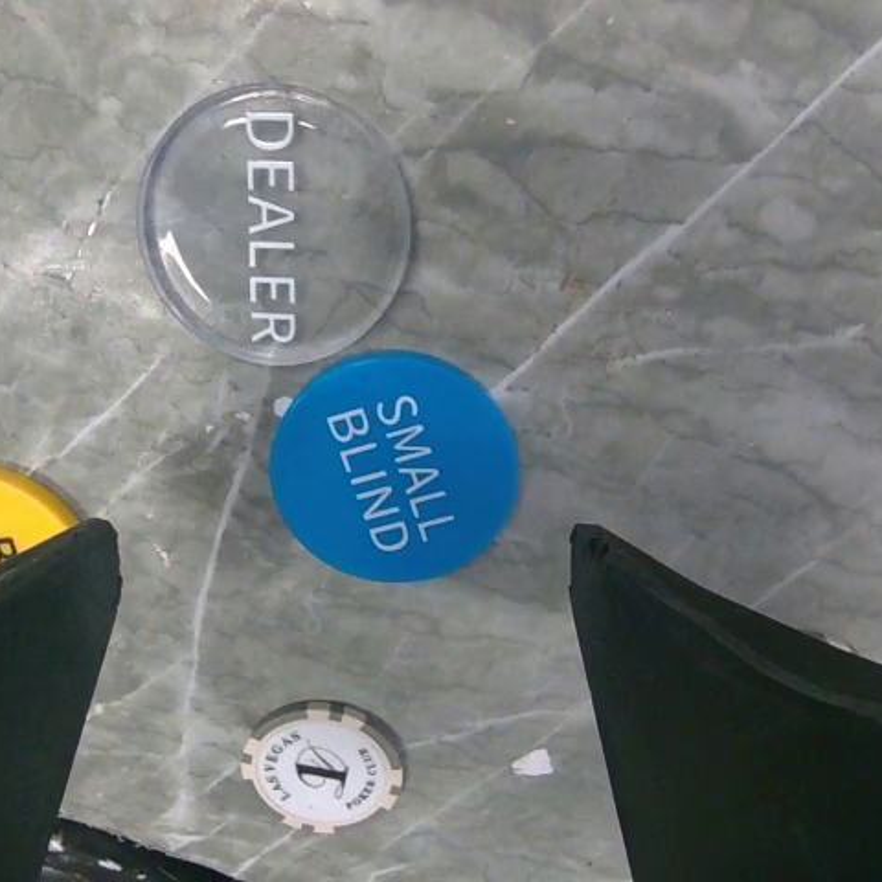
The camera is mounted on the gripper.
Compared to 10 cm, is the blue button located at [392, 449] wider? No
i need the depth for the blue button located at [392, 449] 159 mm
